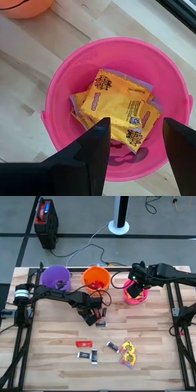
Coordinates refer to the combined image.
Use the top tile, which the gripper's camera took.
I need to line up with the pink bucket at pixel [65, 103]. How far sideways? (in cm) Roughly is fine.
8 centimetres left
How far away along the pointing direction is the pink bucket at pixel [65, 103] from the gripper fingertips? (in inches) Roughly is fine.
4 inches
